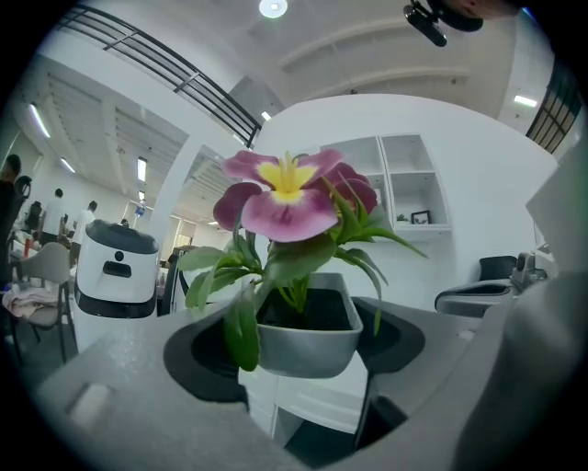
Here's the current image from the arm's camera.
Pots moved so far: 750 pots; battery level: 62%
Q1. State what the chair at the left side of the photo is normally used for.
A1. It is normally used for sitting on.

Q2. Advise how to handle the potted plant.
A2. Grip the container gently, keeping it upright.

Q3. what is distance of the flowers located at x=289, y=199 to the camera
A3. 76 mm.

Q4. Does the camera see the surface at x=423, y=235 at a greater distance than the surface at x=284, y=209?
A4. Yes.

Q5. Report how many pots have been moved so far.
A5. So far, 750 pots have been moved.

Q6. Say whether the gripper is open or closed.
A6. Partly open, around the pot.

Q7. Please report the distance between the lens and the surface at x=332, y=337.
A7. 61 mm.

